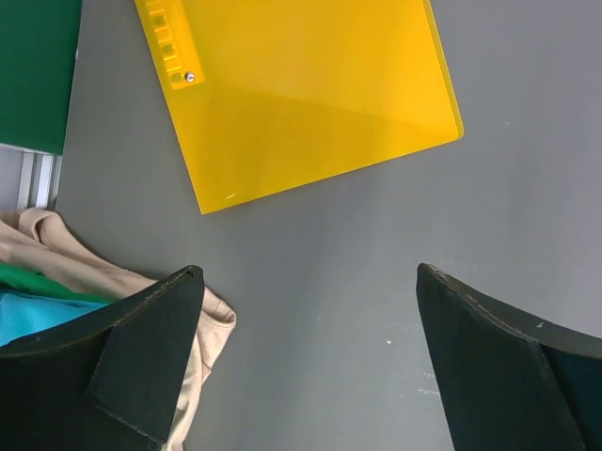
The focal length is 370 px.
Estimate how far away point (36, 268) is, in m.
0.303
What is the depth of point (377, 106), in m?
0.322
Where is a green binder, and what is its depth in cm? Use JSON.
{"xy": [36, 66], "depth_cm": 28.6}
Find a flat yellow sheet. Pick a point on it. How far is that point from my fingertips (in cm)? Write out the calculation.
Where the fingertips would meet: pixel (308, 273), depth ≈ 14.9 cm
Flat yellow sheet: pixel (301, 94), depth ≈ 31.9 cm
Forward = object depth − fingertip depth = 31.9 − 14.9 = 17.0 cm
Right of the fingertips ≈ -0.5 cm
Down from the fingertips ≈ -13.4 cm
Straight-line distance = √(forward² + right² + down²) = √(17.0² + (-0.5)² + (-13.4)²) = 21.7 cm
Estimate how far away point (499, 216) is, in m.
0.333
